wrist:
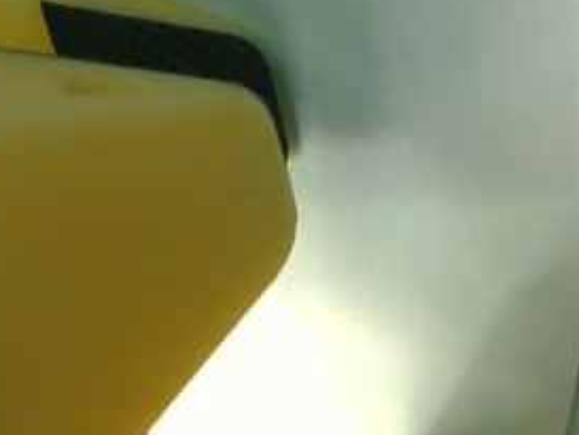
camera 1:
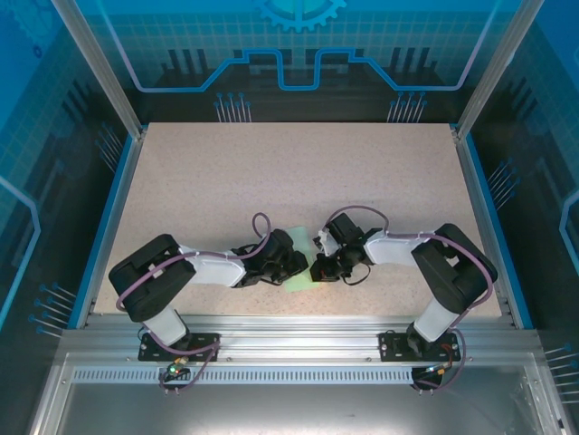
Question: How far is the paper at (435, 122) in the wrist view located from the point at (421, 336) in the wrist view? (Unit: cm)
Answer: It comes to 2.4cm.

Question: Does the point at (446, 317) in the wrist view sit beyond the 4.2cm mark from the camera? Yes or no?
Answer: yes

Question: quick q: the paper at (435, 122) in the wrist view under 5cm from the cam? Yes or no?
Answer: no

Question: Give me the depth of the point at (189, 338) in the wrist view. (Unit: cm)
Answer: It's roughly 6.4cm from the lens.

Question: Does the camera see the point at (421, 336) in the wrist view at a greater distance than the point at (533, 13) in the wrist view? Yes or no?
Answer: yes

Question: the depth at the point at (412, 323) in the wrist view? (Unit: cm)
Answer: Close to 8.5cm.

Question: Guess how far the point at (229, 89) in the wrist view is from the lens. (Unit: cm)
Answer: Close to 6.6cm.

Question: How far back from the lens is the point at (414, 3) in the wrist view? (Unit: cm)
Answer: Around 7.2cm.

